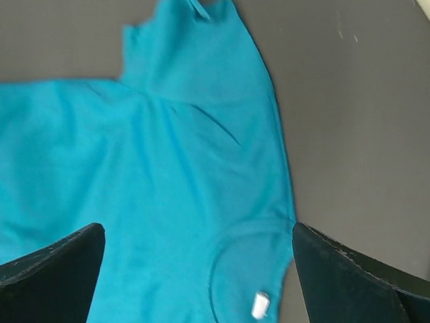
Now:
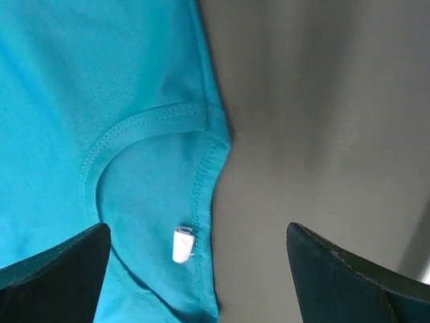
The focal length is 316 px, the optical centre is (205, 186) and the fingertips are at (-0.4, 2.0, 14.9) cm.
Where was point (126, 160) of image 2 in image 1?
[237, 245]
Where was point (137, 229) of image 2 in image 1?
[232, 291]
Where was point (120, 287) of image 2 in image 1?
out of view
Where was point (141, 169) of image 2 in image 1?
[244, 251]
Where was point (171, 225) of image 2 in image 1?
[255, 290]
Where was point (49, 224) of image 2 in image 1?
[176, 278]
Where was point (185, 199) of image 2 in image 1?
[267, 274]
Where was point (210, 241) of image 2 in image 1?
[279, 307]
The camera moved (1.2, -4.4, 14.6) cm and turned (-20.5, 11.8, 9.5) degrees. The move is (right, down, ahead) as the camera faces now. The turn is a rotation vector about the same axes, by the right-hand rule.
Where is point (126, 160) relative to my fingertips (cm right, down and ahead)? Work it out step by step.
In image 1: (237, 245)
Lens distortion: small
Without the rotation = (237, 245) rotated by (20.5, -11.8, -9.5) degrees = (171, 130)
Shift in x = 171 - 126 = 45 px
Pixels from centre = 171 - 205 = -34 px
Depth = (focal length × move right - pixels from centre × move ahead) / shift = (316 × 1.2 - (-34) × 14.6) / 45 = (379.2 - (-496.4)) / 45 = 875.6 / 45 = 19.5 cm
Right of the camera = (x - centre x) × depth / focal length = (126 - 205) × 19.5 / 316 = -4.9 cm
Down from the camera = (y - centre y) × depth / focal length = (160 - 186) × 19.5 / 316 = -1.6 cm
From the fingertips = (right, down, depth) - fingertips = (-4.9, -1.6, 19.5) - (-0.4, 2.0, 14.9) = (-4.5, -3.6, 4.6) cm
Would closing now pinch that exact spot? no
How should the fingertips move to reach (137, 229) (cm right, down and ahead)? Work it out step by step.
In image 1: (232, 291)
Lens distortion: small
Without the rotation = (232, 291) rotated by (20.5, -11.8, -9.5) degrees = (174, 174)
Shift in y = 174 - 229 = -55 px
Pixels from centre = 174 - 186 = -12 px
Depth = (focal length × move down - pixels from centre × move ahead) / shift = (316 × (-4.4) - (-12) × 14.6) / (-55) = (-1390.4 - (-175.2)) / (-55) = -1215.2 / (-55) = 22.1 cm
Right of the camera = (x - centre x) × depth / focal length = (137 - 205) × 22.1 / 316 = -4.8 cm
Down from the camera = (y - centre y) × depth / focal length = (229 - 186) × 22.1 / 316 = 3.0 cm
From the fingertips = (right, down, depth) - fingertips = (-4.8, 3.0, 22.1) - (-0.4, 2.0, 14.9) = (-4.4, 1.0, 7.2) cm
Would closing now pinch that exact spot? no
